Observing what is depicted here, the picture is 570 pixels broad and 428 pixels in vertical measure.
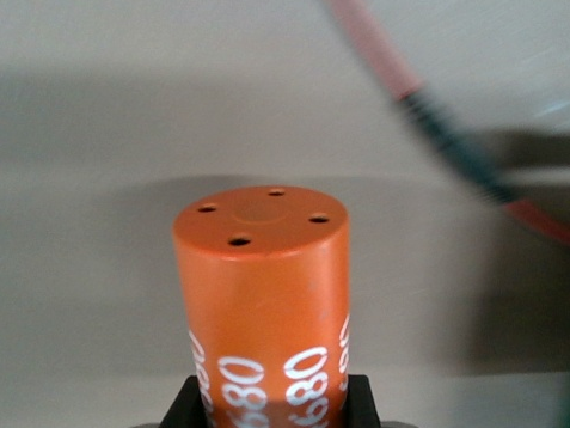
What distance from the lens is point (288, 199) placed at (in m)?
0.129

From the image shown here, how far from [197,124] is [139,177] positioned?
0.029 m

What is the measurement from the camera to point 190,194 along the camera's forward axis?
6.82 inches

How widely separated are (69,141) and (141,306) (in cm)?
6.9

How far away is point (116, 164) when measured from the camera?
16.8cm

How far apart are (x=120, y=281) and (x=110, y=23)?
3.69 inches

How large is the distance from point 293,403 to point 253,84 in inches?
4.08

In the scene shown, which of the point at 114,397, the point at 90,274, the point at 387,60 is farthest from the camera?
the point at 114,397

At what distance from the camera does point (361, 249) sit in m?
0.185

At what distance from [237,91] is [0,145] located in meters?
0.083

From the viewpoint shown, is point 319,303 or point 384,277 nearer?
point 319,303

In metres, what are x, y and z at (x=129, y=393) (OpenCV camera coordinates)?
(-0.068, 0.079, 0.203)

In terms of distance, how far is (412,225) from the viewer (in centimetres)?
18.3

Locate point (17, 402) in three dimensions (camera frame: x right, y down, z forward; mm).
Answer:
(-115, 81, 201)

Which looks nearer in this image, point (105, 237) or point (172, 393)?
point (105, 237)

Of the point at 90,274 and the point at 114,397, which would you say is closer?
the point at 90,274

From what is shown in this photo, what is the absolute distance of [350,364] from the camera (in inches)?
8.07

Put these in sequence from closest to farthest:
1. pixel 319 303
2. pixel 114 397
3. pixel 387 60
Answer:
1. pixel 319 303
2. pixel 387 60
3. pixel 114 397

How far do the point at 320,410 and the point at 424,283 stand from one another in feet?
0.294

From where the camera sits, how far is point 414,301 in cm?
19.6

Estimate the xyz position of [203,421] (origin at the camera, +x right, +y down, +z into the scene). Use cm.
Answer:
(-2.7, 6.8, 15.2)

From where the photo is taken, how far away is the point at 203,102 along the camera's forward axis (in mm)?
162

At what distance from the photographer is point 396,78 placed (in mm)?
162
